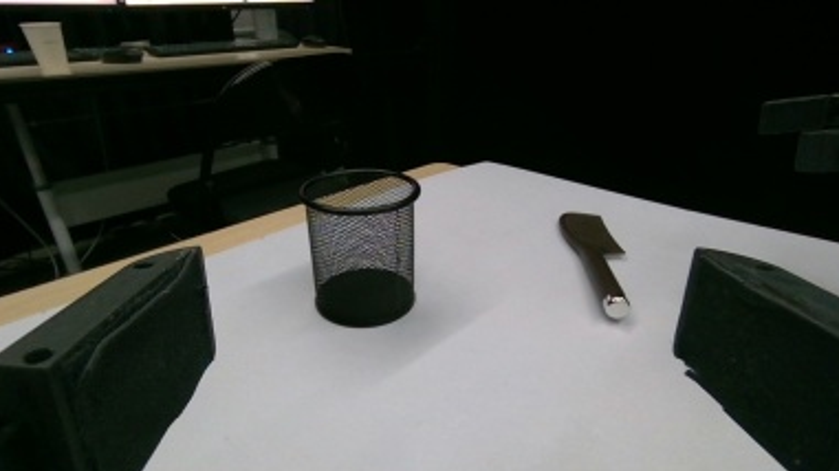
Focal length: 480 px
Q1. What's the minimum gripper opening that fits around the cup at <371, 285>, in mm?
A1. Roughly 75 millimeters

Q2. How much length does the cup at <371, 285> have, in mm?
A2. Roughly 127 millimeters

